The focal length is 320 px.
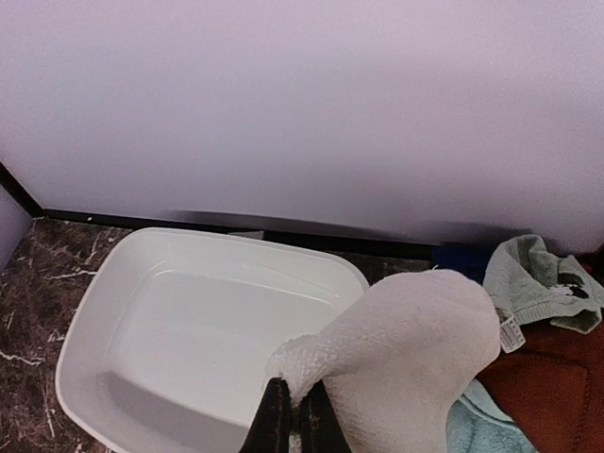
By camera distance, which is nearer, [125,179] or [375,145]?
[375,145]

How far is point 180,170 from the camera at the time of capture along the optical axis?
0.430 m

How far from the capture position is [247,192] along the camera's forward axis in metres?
0.439

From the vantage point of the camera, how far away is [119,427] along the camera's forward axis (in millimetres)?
297

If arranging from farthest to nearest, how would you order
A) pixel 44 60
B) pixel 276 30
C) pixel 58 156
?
pixel 58 156
pixel 44 60
pixel 276 30

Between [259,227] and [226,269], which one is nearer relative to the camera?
[226,269]

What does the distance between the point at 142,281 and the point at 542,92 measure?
541 mm

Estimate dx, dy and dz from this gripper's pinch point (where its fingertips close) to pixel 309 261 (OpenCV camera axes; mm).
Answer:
(17, -14, 263)

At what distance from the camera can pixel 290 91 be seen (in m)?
0.298

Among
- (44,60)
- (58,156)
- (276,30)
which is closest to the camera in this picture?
(276,30)

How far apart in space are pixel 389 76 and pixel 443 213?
0.203 m

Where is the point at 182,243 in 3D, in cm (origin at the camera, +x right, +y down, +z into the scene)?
(-14.7, 2.2, 41.1)

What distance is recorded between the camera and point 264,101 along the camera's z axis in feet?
1.031

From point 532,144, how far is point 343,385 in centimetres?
33.0

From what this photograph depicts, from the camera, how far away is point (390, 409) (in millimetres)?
96

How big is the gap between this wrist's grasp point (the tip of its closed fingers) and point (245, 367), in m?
0.295

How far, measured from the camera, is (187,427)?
1.053 ft

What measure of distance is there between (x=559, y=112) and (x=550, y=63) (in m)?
0.057

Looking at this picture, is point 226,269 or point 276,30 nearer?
point 276,30

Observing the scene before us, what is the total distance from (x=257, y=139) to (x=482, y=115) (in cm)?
24.5

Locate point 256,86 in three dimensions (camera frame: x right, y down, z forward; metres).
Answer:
(-0.037, -0.141, 0.301)

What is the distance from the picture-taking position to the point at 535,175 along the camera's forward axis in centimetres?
29.9

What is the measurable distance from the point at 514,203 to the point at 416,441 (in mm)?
357

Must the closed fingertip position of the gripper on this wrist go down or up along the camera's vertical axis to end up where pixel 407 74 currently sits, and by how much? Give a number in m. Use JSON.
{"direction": "up", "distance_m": 0.189}

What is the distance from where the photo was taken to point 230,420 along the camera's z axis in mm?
322

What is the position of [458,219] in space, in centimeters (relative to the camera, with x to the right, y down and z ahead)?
(21.7, -1.0, 38.9)

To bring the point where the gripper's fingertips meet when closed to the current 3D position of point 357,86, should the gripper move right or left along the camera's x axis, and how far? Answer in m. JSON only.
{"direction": "right", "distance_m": 0.059}
